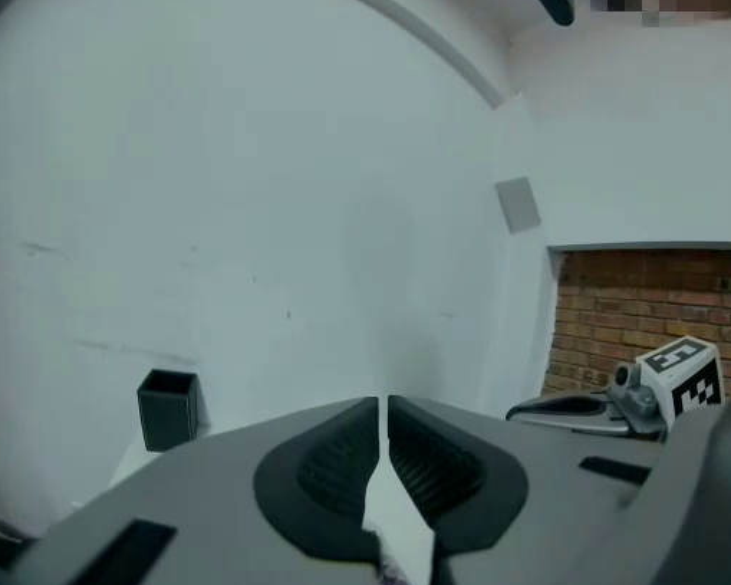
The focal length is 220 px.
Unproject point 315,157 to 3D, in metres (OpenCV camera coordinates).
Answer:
(-0.120, -0.310, 0.451)

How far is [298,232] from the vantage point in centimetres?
45.0

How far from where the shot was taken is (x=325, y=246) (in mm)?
481

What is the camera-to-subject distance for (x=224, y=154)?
362mm

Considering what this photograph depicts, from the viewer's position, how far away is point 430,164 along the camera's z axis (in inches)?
24.28

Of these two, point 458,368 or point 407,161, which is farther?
point 458,368

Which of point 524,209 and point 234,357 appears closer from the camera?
point 234,357

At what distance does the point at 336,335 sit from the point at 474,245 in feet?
1.97

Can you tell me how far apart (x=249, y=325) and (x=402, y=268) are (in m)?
0.40

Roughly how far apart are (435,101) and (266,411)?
109.8 centimetres

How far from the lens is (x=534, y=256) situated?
2.525 ft

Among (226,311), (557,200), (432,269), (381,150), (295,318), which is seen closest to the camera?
(226,311)

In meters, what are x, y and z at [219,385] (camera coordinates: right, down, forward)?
(-0.304, 0.190, 0.387)

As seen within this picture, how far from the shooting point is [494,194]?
0.81m

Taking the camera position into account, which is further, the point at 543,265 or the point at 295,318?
the point at 543,265

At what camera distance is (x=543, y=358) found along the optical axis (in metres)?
0.80

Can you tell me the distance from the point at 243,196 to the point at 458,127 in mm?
814

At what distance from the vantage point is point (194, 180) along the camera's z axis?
0.34 meters

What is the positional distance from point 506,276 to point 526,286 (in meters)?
0.11

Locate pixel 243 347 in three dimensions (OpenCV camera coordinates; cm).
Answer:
(-25.0, 11.0, 41.0)

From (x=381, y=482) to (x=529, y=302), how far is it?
0.88m

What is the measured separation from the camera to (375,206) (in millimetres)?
535

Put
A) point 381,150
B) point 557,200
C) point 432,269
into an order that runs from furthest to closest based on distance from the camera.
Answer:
point 557,200 > point 432,269 > point 381,150
